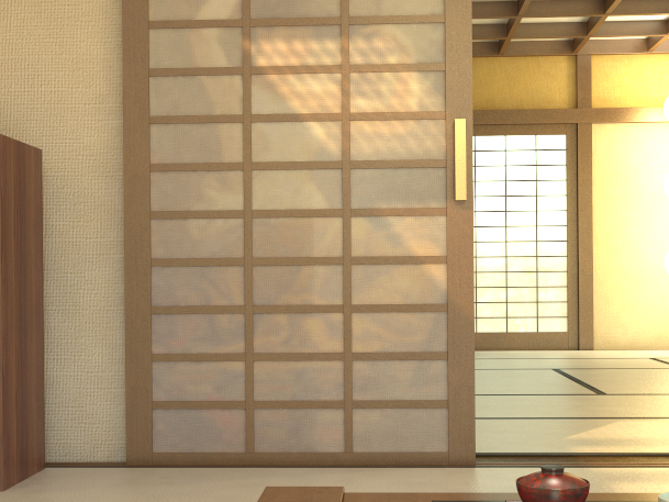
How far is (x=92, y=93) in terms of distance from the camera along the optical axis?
12.6 ft

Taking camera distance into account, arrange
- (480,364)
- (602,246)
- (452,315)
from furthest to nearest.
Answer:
(602,246) → (480,364) → (452,315)

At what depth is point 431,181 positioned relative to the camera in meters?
3.66

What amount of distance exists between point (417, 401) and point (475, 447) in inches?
10.7

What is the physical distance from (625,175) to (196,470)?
7070 millimetres

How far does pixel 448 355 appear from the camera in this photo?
363 cm

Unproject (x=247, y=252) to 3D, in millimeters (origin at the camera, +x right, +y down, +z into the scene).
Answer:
(-327, 5, 3682)

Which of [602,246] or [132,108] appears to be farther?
[602,246]

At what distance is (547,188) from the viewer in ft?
31.6

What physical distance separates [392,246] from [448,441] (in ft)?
2.48

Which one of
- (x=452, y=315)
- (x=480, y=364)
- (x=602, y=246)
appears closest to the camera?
(x=452, y=315)

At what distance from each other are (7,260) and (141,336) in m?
0.62

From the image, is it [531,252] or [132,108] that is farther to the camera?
[531,252]

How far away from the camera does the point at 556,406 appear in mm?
5236

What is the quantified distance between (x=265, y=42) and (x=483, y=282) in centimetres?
626

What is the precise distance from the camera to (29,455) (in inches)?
136

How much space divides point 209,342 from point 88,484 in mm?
693

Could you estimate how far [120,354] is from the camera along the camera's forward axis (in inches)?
150

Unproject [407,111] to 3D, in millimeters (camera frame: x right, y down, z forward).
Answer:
(272, -523, 3674)

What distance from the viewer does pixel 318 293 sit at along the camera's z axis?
3.67 meters

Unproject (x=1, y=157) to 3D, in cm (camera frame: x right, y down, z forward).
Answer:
(-111, -31, 327)

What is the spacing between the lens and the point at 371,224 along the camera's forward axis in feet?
12.0
